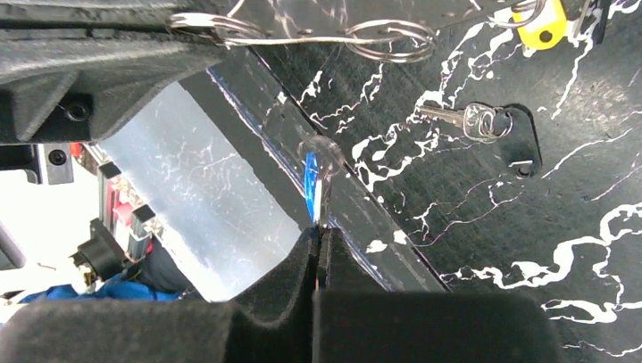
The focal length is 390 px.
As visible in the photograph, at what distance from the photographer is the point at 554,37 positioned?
0.634 feet

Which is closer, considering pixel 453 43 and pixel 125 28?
pixel 125 28

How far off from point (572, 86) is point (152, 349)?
9.14 inches

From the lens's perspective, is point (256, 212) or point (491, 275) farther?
point (256, 212)

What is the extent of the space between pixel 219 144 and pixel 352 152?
20.3 cm

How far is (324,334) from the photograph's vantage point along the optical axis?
3.2 centimetres

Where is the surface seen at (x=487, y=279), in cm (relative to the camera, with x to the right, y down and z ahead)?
(13.2, 7.7, 29.6)

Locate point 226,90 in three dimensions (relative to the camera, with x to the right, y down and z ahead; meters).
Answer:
(-0.097, -0.094, 0.407)

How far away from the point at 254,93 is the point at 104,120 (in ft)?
0.83

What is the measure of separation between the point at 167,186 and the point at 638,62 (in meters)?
0.62

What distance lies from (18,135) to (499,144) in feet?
0.78

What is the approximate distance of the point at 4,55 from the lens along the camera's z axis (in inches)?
3.50

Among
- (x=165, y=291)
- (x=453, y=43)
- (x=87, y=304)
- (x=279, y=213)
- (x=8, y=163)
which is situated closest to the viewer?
(x=87, y=304)

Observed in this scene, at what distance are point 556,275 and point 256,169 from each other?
30.6cm

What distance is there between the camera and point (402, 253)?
0.35 metres

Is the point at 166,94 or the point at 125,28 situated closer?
the point at 125,28

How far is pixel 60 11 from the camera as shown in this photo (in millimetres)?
88

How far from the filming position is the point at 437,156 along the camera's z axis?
0.27 meters

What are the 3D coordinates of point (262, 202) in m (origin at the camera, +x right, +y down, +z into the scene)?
(-0.069, 0.024, 0.464)

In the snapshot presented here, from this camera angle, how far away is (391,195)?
12.68 inches

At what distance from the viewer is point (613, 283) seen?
0.757 ft

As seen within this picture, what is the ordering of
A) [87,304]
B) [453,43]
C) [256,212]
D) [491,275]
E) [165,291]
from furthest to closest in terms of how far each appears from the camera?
[165,291] → [256,212] → [491,275] → [453,43] → [87,304]

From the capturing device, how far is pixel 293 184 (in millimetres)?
406
